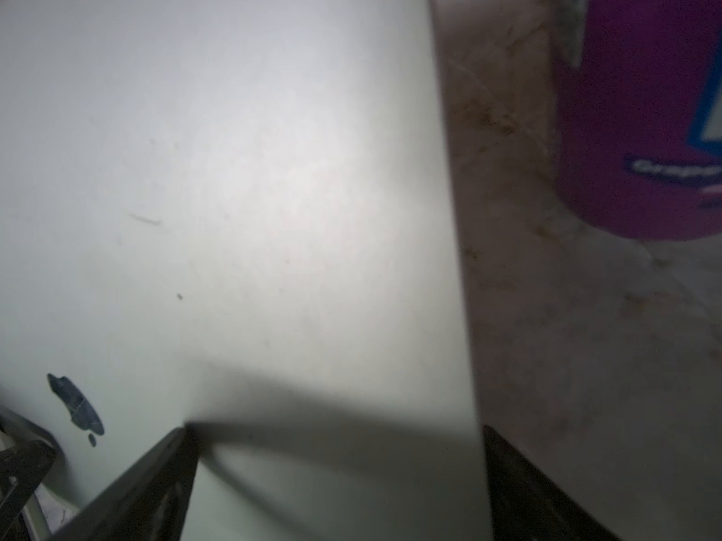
The camera sees the point at (33, 313) at a depth of 4.2 inches.
The direct distance between the point at (32, 421) and the point at (40, 291) works out to 4.1 inches.
From where the picture was taken, the point at (80, 197) is about 2.9 inches away.
For the point at (322, 77) versus the point at (676, 501), the deeper object is the point at (676, 501).
The distance from the point at (676, 501) to the point at (322, 77) is 6.0 inches.
From the camera's viewpoint, the closer of the point at (32, 421) and the point at (591, 417) is the point at (591, 417).
